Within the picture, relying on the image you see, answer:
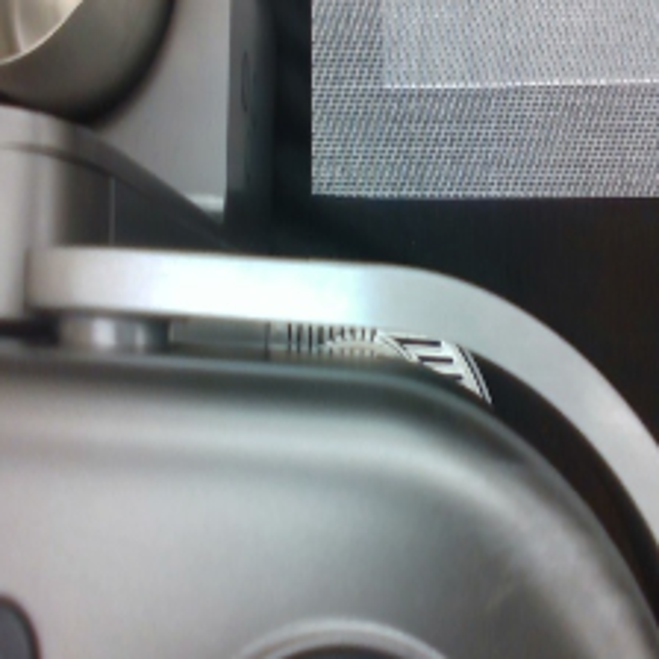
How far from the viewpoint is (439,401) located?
0.11m

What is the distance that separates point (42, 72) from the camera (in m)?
0.24

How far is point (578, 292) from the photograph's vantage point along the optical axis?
0.40m

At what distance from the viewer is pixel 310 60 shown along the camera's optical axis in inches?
16.19

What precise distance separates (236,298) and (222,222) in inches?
6.36

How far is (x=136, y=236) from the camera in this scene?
18.0 centimetres

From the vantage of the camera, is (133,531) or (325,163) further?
(325,163)

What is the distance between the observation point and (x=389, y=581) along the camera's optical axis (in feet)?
0.33

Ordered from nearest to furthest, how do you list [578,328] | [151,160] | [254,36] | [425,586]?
[425,586] < [151,160] < [254,36] < [578,328]

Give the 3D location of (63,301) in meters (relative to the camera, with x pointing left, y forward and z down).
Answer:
(0.047, 0.123, -0.003)

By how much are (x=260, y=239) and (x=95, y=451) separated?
0.872 ft

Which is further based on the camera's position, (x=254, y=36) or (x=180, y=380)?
(x=254, y=36)

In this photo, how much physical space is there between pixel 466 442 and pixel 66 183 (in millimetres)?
92

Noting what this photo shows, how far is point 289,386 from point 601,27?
0.35m

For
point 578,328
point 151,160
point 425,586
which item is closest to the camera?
point 425,586

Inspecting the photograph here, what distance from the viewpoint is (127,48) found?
26.8cm

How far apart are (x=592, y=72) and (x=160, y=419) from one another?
0.36m

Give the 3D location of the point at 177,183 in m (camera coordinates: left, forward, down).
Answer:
(0.062, 0.277, -0.037)

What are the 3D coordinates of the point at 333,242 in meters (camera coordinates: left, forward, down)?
(0.004, 0.406, -0.033)

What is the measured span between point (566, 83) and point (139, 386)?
35.0 centimetres

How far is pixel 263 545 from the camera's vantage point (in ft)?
0.33

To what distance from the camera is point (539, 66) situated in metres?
0.41
